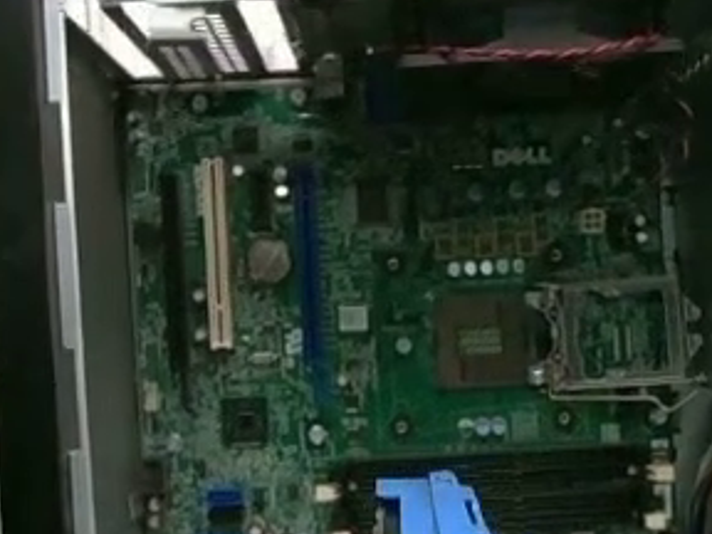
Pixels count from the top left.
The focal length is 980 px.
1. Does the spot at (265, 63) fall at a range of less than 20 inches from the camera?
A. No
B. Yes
B
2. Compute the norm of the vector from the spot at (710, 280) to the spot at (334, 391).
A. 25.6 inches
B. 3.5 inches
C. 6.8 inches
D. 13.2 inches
C
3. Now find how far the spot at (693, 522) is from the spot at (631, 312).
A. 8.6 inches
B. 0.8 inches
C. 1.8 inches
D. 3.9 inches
D
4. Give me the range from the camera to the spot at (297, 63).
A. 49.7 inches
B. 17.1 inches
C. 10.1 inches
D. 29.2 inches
B
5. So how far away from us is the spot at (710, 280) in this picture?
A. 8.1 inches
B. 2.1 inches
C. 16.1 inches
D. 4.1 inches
C
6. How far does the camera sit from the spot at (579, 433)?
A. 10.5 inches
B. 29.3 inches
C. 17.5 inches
C
